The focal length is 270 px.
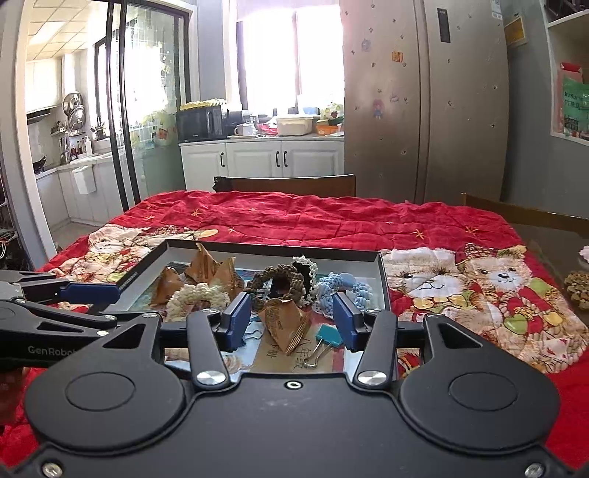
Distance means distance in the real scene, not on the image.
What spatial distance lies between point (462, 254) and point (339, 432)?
0.428 metres

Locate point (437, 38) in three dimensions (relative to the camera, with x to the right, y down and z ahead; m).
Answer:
(0.718, -0.961, 0.967)

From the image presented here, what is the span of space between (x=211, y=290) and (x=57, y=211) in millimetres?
3789

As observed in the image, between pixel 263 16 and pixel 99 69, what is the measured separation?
7.923ft

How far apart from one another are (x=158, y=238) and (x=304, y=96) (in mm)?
1944

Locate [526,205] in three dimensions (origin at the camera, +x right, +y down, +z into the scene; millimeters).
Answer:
(1150, -126, 983)

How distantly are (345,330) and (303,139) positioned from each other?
1788 mm

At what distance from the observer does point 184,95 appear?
214.2 cm

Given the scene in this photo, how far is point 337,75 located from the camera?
1903 millimetres

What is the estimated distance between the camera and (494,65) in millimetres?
918

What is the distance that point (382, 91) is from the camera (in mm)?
1183

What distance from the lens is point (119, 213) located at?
2306mm

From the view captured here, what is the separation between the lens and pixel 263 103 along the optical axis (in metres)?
2.204

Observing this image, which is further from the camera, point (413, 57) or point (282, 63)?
point (282, 63)

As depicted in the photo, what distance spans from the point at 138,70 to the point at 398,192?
81.04 inches

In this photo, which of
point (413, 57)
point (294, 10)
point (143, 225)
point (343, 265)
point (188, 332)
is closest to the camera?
point (188, 332)

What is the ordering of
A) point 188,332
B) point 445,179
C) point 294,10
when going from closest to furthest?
point 188,332, point 445,179, point 294,10

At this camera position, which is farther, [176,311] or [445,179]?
[445,179]

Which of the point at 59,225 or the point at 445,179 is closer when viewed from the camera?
the point at 445,179

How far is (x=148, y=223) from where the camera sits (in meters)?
0.564

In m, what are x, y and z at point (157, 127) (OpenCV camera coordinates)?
(-1.122, -0.864, 1.962)

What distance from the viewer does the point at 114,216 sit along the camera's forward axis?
7.742 feet

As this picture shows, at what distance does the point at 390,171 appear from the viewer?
133.1 centimetres
